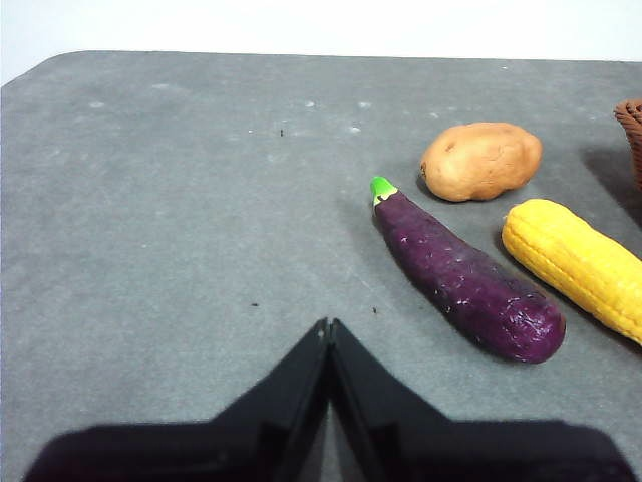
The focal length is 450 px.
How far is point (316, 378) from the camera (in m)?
0.101
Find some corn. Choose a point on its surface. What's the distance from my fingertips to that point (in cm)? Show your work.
Where the fingertips would meet: at (328, 334), depth ≈ 13.3 cm
Corn: at (577, 263), depth ≈ 26.6 cm
Ahead = object depth - fingertip depth = 26.6 - 13.3 = 13.3 cm
Right of the fingertips ≈ 14.5 cm
Down from the fingertips ≈ -1.4 cm
Straight-line distance = √(ahead² + right² + down²) = √(13.3² + 14.5² + (-1.4)²) = 19.7 cm
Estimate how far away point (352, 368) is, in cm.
9.9
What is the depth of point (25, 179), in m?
0.379
